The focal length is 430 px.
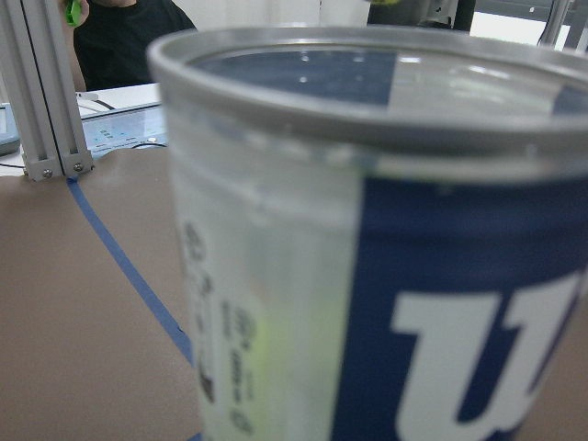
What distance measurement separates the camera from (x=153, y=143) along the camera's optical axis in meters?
0.775

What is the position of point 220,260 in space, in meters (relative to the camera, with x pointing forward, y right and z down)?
(0.125, -0.022, 0.011)

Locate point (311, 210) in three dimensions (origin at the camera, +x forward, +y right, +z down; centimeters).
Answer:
(10.6, 0.4, -0.3)

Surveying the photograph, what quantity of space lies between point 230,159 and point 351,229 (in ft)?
0.123

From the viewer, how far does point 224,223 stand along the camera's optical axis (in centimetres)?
11.9

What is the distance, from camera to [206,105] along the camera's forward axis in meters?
0.117

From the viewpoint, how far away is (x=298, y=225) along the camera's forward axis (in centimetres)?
10.7

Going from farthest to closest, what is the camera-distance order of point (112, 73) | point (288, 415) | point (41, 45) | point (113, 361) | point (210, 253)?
point (112, 73) → point (41, 45) → point (113, 361) → point (288, 415) → point (210, 253)

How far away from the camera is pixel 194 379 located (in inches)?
10.79

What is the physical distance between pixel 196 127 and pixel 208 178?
0.015m

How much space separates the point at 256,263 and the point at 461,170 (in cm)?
5.7

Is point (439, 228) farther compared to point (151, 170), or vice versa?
point (151, 170)

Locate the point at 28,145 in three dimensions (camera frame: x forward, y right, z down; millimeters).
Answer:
(455, -284, -82)

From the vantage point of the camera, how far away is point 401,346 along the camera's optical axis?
13.5cm

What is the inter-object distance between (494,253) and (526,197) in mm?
16

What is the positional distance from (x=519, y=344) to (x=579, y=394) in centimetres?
18.8

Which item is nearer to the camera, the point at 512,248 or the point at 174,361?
the point at 512,248

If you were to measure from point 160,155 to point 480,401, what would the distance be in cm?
50.3

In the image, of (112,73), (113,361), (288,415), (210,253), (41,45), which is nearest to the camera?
(210,253)

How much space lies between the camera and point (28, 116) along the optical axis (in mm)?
444

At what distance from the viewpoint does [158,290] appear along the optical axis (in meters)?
0.342

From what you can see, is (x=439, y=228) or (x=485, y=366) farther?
(x=485, y=366)

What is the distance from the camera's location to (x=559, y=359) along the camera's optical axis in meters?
0.302
